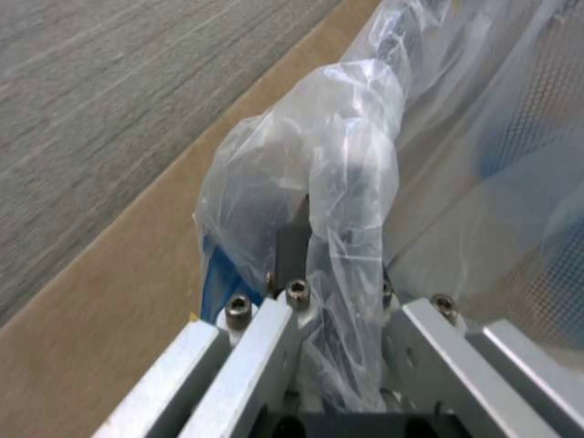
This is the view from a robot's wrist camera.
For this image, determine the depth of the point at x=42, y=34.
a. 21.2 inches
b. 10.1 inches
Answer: a
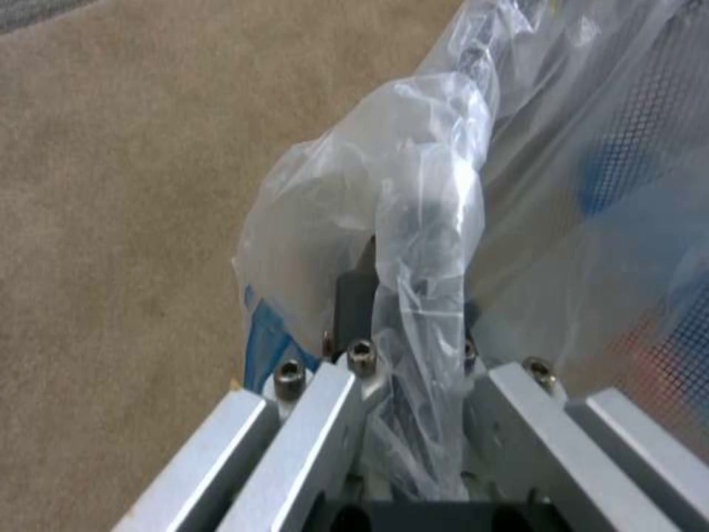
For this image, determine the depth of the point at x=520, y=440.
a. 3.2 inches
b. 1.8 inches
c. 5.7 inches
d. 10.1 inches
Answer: a
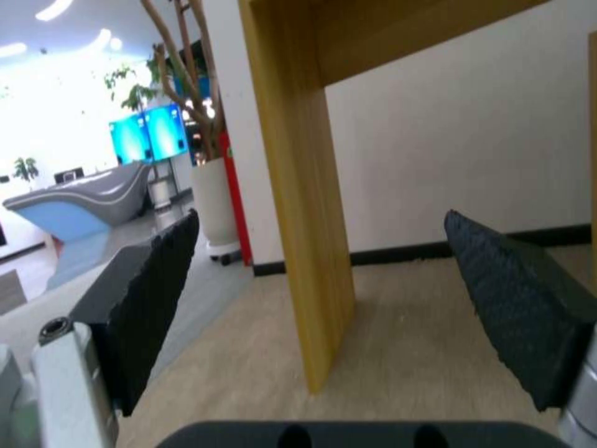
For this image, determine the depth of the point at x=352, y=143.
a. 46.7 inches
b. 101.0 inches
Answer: a
